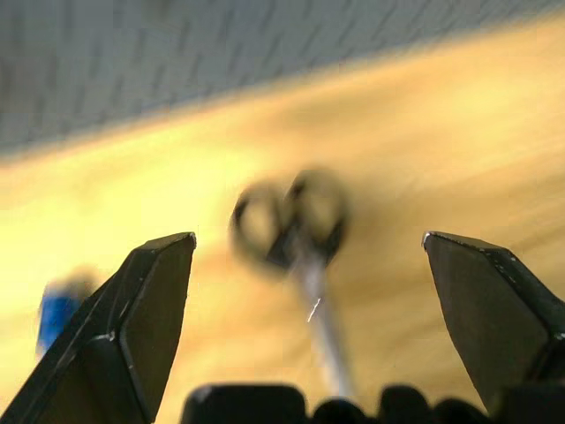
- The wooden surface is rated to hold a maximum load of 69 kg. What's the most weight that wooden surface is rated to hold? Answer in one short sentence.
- It is rated to hold up to 69 kg.
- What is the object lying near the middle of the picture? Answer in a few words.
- Scissors with black handles
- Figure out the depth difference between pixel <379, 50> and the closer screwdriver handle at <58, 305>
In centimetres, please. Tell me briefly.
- 4.6 centimetres, approximately.
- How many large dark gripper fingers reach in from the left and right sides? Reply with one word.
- Two
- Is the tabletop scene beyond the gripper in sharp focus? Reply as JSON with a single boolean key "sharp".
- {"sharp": false}
